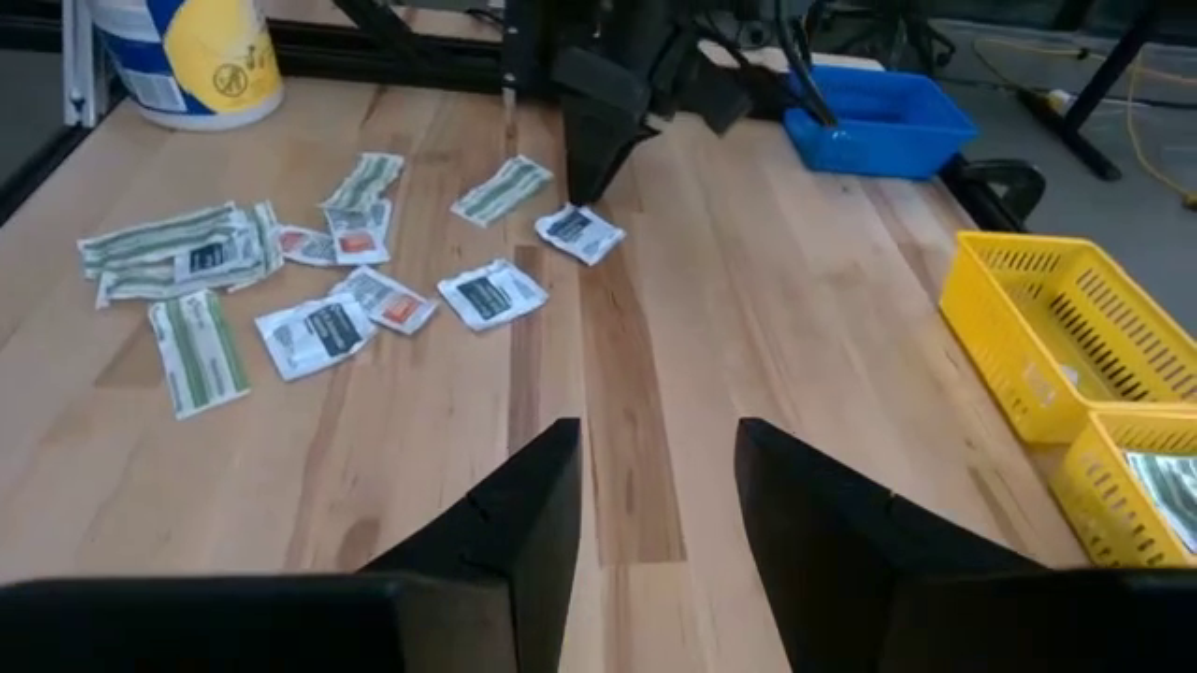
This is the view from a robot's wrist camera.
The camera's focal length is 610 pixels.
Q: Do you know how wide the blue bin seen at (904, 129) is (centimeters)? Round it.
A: 17 cm.
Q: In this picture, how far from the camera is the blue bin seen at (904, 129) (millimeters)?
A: 524 mm.
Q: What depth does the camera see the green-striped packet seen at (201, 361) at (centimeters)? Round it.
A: 32 cm.
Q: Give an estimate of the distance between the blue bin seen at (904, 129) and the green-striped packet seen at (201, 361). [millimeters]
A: 553 mm.
